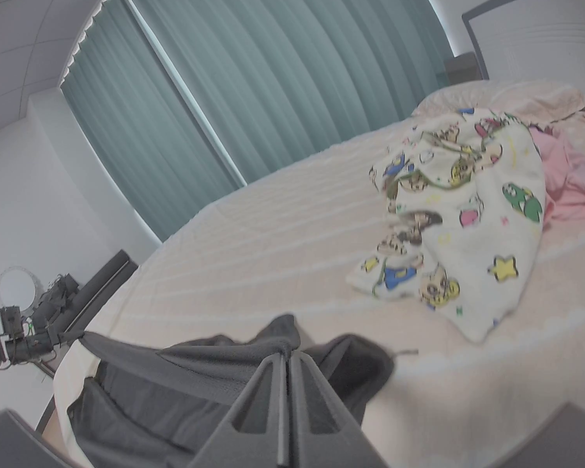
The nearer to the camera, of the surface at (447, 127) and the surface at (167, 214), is the surface at (447, 127).
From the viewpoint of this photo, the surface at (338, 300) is 22 cm away.
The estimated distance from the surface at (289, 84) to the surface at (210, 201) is 122 cm.
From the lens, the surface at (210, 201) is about 184 cm away.
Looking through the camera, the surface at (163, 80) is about 125 cm away.
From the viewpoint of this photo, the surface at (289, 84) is 120 cm away.
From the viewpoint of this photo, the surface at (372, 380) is 12 cm away.
